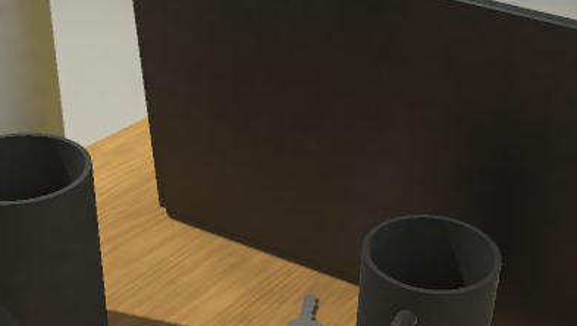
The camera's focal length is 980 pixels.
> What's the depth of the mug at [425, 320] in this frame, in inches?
18.2 inches
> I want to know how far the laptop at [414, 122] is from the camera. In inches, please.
20.4 inches
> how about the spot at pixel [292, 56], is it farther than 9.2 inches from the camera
yes
